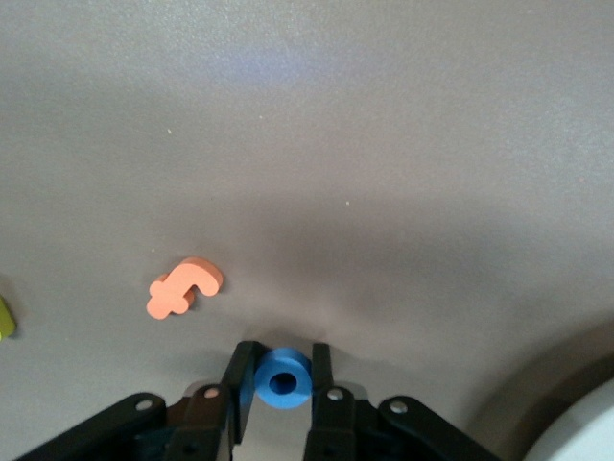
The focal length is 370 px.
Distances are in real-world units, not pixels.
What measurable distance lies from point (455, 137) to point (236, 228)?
87 millimetres

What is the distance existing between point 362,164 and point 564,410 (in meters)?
0.139

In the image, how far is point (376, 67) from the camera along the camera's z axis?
127 mm

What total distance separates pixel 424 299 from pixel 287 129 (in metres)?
0.085

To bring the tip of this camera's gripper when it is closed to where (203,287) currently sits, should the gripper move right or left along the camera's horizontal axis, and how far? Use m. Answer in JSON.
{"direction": "left", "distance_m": 0.030}

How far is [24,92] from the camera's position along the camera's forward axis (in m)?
0.133

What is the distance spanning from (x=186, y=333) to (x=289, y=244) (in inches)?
2.34

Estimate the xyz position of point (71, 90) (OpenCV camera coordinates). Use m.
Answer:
(-0.086, -0.051, 0.132)

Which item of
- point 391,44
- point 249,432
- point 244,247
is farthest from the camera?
point 249,432

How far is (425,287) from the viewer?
148 millimetres

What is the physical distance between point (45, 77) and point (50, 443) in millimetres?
119

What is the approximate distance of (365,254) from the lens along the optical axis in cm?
14.5

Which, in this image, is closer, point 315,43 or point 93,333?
point 315,43

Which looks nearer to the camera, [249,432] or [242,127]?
[242,127]

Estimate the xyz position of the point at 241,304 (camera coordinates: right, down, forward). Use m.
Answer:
(-0.028, 0.030, 0.152)

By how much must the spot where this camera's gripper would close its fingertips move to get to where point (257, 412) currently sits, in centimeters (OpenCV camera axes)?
(-1.2, 2.1, 0.2)

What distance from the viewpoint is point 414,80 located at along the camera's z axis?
0.420ft

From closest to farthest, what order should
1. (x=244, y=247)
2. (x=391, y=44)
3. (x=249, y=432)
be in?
(x=391, y=44) → (x=244, y=247) → (x=249, y=432)

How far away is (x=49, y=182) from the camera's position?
0.464ft

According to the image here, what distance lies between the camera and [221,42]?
0.416 feet

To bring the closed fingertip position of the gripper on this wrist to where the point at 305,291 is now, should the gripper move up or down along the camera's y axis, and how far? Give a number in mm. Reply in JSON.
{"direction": "up", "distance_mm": 36}

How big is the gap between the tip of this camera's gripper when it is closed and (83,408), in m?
0.095

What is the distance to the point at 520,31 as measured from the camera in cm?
12.3

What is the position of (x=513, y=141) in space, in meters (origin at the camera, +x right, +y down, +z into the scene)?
(0.073, -0.032, 0.132)

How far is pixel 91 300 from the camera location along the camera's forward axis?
15.4 cm

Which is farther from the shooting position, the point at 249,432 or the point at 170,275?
the point at 249,432

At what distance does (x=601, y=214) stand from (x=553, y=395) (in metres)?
0.079
